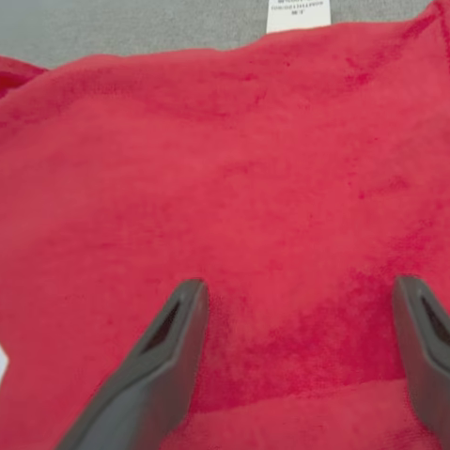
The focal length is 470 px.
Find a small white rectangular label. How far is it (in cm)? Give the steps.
Position in the image: (296, 11)
Opposite edges: (267, 15), (329, 7)
Apparent size = √((329 − 267)² + (15 − 7)²) = 63 px
Actual size ≈ 2.6 cm
Distance = focal length × actual size ÷ apparent size = 470 × 2.6 ÷ 63 = 19.4 cm
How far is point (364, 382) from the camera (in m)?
0.101
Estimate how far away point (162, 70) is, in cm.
16.4
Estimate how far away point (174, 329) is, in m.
0.091
